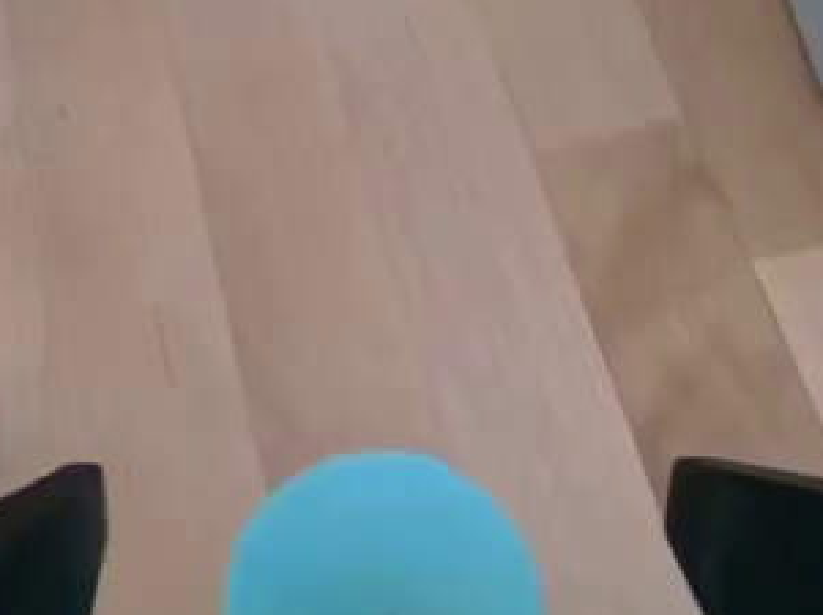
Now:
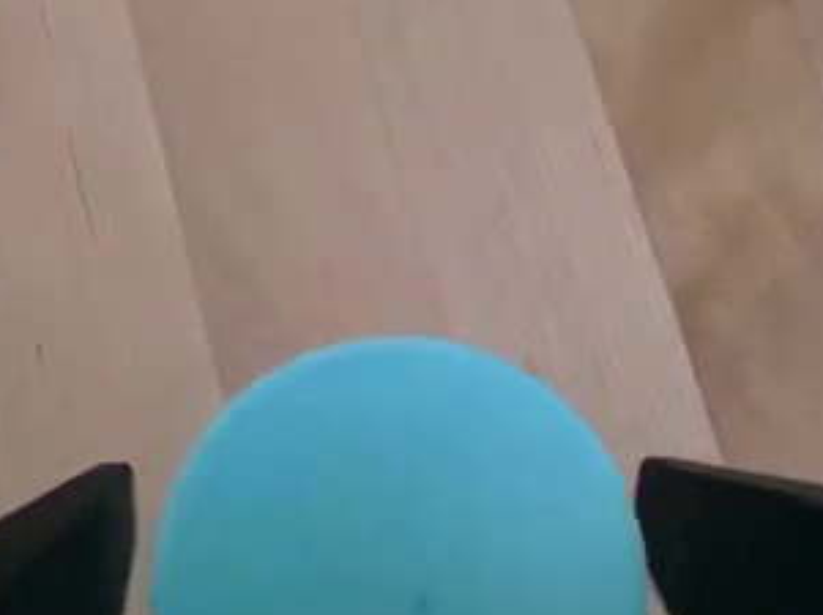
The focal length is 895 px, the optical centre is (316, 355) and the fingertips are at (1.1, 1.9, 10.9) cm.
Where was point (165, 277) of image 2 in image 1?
[227, 411]
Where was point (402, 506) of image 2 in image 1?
[384, 557]
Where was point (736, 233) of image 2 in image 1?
[686, 381]
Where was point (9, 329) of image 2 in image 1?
[106, 450]
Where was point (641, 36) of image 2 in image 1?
[604, 228]
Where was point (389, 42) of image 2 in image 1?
[404, 233]
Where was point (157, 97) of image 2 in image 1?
[224, 276]
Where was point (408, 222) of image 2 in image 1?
[419, 370]
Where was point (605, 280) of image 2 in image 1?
[578, 417]
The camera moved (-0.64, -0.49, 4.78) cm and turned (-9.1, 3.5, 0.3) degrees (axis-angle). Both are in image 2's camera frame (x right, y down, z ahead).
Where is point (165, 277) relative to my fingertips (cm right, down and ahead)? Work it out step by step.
Same point in image 1: (227, 411)
Lens distortion: small
With the camera's turn undone = (227, 411) rotated by (9.1, -3.5, -0.3) degrees = (171, 269)
Shift in y = 269 - 277 = -8 px, too small to triangulate
Estimated depth ~ 18.1 cm
Right of the camera = (x - centre x) * depth / focal length = (165 - 316) * 18.1 / 895 = -3.1 cm
Down from the camera = (y - centre y) * depth / focal length = (277 - 355) * 18.1 / 895 = -1.6 cm
From the fingertips = (right, down, depth) - fingertips = (-3.1, -1.6, 18.1) - (1.1, 1.9, 10.9) = (-4.2, -3.5, 7.2) cm
Between the fingers? no
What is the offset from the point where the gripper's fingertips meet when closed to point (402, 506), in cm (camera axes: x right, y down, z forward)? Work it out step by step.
Same point in image 1: (384, 557)
Lens distortion: small
With the camera's turn undone = (384, 557) rotated by (9.1, -3.5, -0.3) degrees = (329, 411)
Shift in y = 411 - 506 = -95 px
Pixels from centre = 411 - 355 = 56 px
Depth = (focal length * move down - pixels from centre * move ahead) / shift = (895 * (-0.49) - 56 * 4.78) / (-95) = (-438.55 - 267.68) / (-95) = -706.23 / (-95) = 7.4 cm
Right of the camera = (x - centre x) * depth / focal length = (402 - 316) * 7.4 / 895 = 0.7 cm
Down from the camera = (y - centre y) * depth / focal length = (506 - 355) * 7.4 / 895 = 1.2 cm
From the fingertips = (right, down, depth) - fingertips = (0.7, 1.2, 7.4) - (1.1, 1.9, 10.9) = (-0.4, -0.7, -3.5) cm
Between the fingers? maybe
